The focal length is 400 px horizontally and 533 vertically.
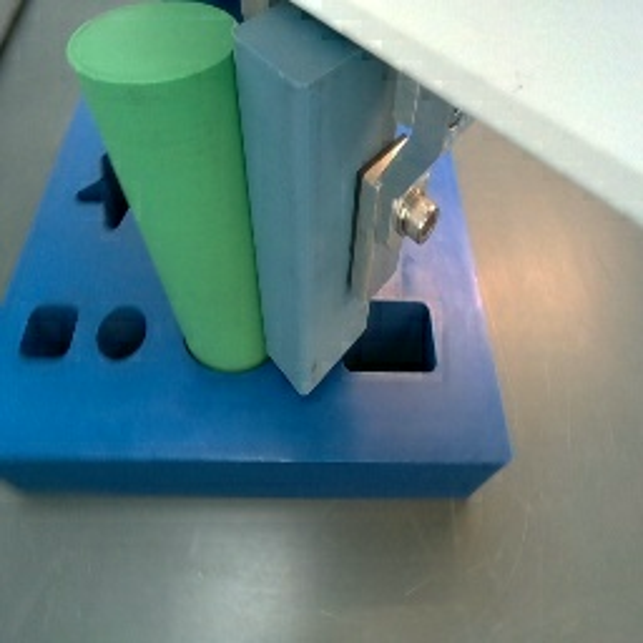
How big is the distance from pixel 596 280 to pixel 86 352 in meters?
0.311

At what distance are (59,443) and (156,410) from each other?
0.039 metres

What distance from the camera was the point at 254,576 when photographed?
187mm

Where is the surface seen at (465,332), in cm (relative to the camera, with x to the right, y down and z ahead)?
(7.2, 0.3, 18.7)

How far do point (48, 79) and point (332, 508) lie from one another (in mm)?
347

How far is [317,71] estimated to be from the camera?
91 millimetres

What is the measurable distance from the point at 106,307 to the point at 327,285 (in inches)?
4.46

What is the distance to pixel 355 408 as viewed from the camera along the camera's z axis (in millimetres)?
170

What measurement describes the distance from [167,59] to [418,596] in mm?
192

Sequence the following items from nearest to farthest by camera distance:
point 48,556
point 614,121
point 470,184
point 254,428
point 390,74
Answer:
point 614,121
point 390,74
point 254,428
point 48,556
point 470,184

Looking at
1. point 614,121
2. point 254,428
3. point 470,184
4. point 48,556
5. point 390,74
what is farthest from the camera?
point 470,184

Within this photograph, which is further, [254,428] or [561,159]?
[254,428]

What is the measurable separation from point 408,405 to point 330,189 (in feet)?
0.291

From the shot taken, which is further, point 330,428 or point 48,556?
point 48,556

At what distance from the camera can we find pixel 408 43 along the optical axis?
0.243 ft

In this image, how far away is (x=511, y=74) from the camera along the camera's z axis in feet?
0.217

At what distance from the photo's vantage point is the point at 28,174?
0.931ft

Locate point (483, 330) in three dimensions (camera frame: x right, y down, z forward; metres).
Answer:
(0.081, 0.002, 0.188)

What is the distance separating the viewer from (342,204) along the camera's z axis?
120 millimetres

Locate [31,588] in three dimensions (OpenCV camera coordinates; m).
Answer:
(-0.131, 0.092, 0.181)

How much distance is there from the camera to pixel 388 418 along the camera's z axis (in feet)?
0.553

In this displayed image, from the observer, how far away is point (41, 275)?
190 mm
